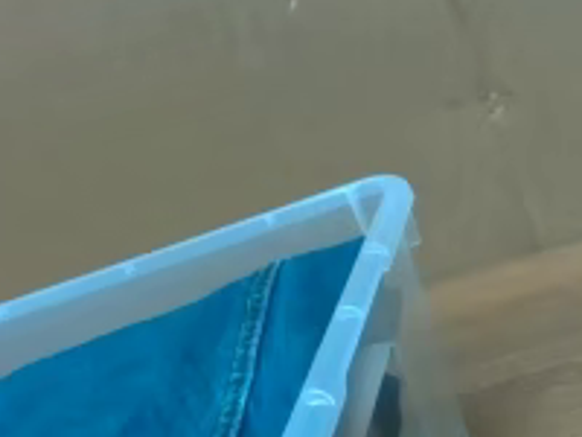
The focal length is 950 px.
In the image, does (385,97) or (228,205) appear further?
(228,205)

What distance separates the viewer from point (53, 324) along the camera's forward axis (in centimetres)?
50.3

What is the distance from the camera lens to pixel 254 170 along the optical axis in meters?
0.686

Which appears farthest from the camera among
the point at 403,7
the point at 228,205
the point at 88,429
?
the point at 228,205

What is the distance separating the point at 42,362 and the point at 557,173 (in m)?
0.342

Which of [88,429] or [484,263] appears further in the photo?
[484,263]

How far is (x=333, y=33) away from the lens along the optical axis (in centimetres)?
63.5

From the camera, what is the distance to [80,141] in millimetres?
715

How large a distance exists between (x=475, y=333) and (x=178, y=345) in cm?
22.1

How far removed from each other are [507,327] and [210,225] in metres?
0.255

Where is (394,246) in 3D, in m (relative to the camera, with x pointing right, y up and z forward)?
(0.040, -0.011, 0.362)

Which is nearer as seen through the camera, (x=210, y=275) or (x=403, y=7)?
(x=210, y=275)

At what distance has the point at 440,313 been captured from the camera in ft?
1.979

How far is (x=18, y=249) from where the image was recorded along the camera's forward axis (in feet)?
2.511

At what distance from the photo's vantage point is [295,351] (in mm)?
345

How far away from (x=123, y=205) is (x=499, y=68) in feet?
0.967

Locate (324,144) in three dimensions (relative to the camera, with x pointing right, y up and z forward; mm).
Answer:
(25, 50, 663)

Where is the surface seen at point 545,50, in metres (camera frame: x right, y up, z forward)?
(0.162, 0.106, 0.593)

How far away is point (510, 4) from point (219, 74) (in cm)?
20.2

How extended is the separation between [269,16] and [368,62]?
0.072 meters

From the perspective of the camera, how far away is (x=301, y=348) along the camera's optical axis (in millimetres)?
344

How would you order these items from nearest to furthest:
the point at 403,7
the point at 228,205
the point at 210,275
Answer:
the point at 210,275 → the point at 403,7 → the point at 228,205

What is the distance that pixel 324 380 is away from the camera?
27.7cm
